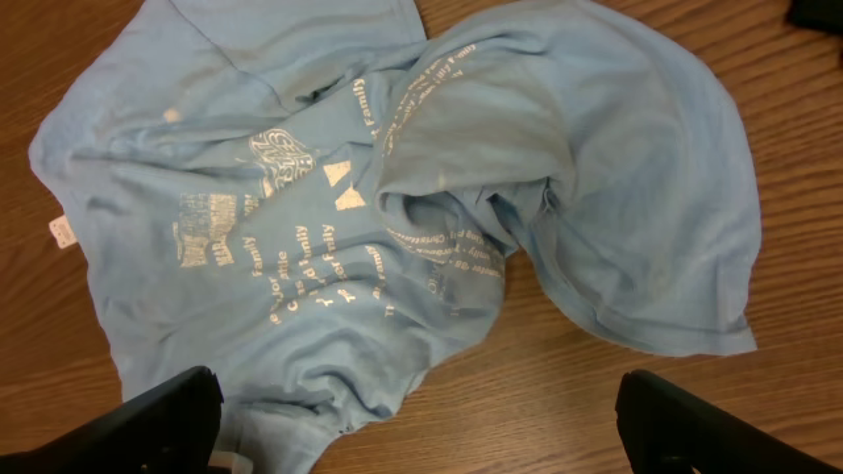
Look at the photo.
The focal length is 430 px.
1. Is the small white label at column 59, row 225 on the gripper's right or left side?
Left
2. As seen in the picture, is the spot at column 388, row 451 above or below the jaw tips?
Below
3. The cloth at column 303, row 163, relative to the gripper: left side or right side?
Left
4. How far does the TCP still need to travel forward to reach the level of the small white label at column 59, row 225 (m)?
0.284 m
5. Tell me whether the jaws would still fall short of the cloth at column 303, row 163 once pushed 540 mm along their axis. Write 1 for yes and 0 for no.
0
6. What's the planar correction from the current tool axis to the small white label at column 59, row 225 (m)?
0.332 m left, 0.083 m down
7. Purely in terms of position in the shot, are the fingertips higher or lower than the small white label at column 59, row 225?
Lower
